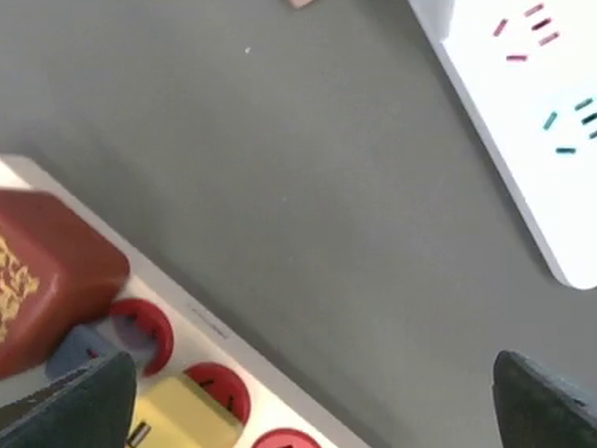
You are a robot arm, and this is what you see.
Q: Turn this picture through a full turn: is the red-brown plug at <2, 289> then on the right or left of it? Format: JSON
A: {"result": "left"}
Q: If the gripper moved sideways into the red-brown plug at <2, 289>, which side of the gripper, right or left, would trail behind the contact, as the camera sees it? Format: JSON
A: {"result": "right"}
